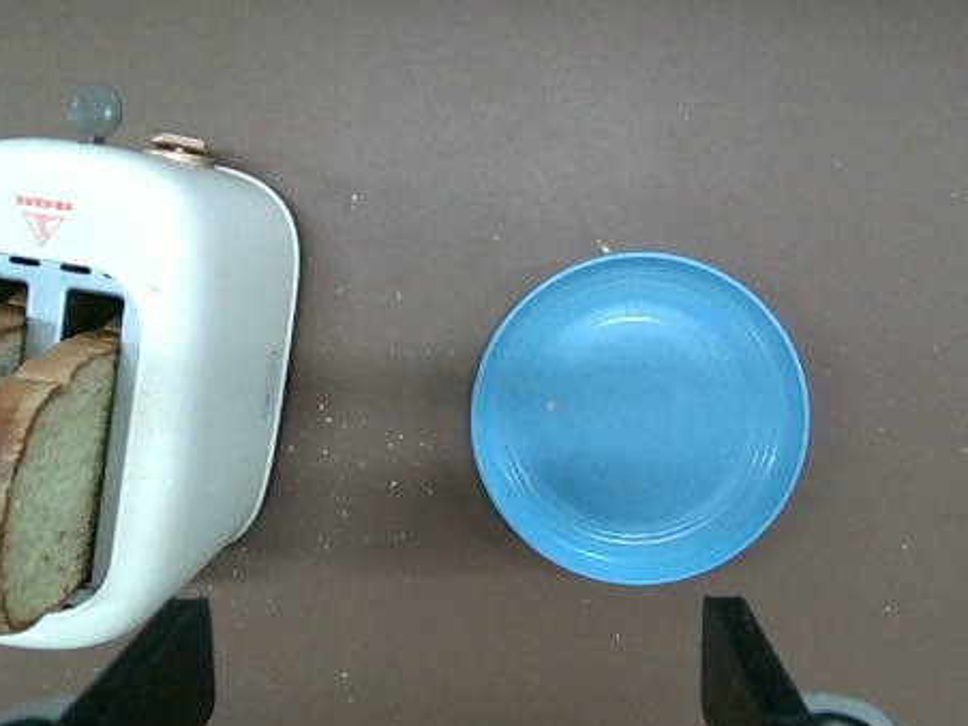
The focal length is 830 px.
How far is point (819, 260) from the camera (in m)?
0.506
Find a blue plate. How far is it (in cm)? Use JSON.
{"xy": [641, 399], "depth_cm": 50.5}
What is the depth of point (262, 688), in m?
0.526
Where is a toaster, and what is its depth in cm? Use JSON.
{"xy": [159, 238], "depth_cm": 34.6}
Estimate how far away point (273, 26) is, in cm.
49.6
